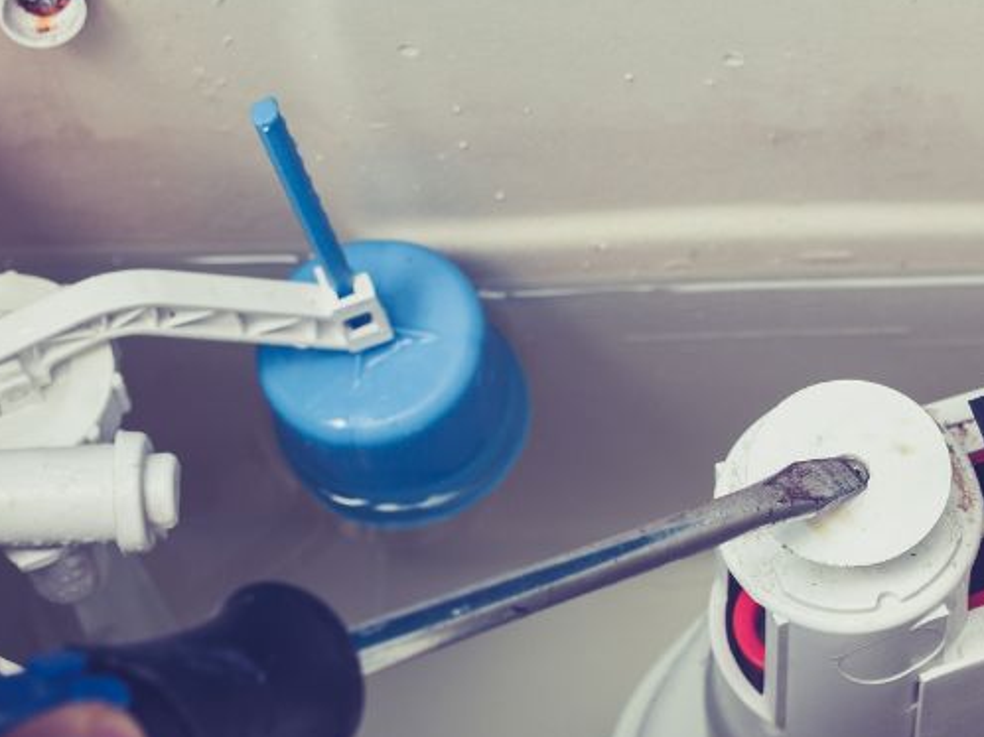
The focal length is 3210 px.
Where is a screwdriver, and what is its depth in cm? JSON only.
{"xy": [320, 659], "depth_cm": 49.2}
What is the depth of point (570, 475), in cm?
78.2
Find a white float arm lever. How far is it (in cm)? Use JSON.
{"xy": [140, 308], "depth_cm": 64.8}
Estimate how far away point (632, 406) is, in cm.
77.2
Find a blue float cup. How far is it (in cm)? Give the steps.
Pixel: (393, 389)
Endpoints: (269, 99), (448, 513)
Size in pixels = √((448 - 269)² + (513 - 99)²) = 451 px
Actual size ≈ 9.7 cm
Depth = focal length · actual size / size in pixels = 3210 · 9.7 / 451 = 69.0 cm
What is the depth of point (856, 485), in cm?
58.2
